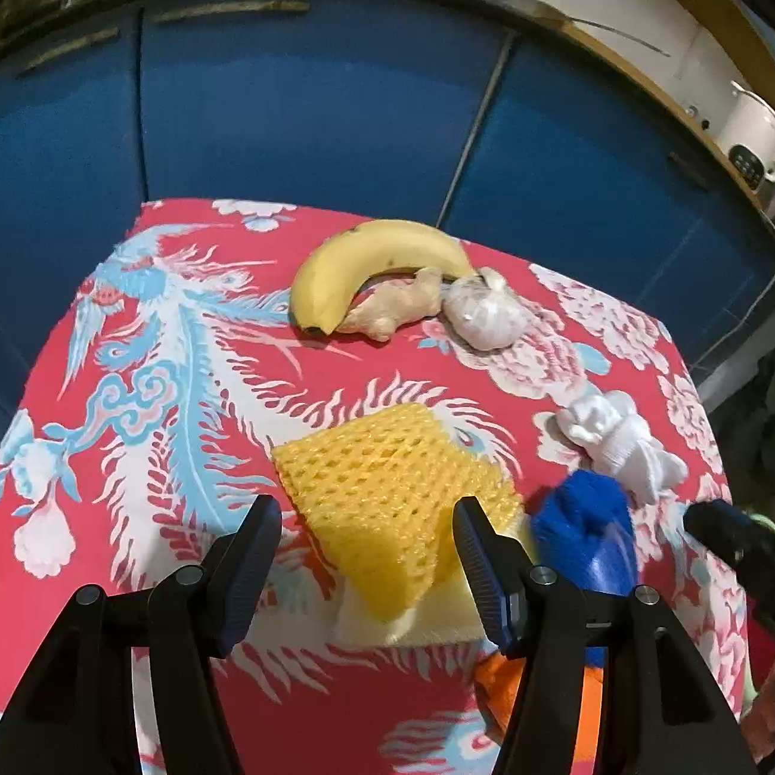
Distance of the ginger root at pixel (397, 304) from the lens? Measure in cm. around 20.4 cm
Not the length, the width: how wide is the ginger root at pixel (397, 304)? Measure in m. around 0.028 m
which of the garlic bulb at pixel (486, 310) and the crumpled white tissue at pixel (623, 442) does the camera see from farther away the garlic bulb
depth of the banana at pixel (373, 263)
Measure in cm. around 21.8 cm
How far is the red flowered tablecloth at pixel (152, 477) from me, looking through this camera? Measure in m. around 0.142 m
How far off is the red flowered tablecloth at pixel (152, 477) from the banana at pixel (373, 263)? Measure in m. around 0.174 m
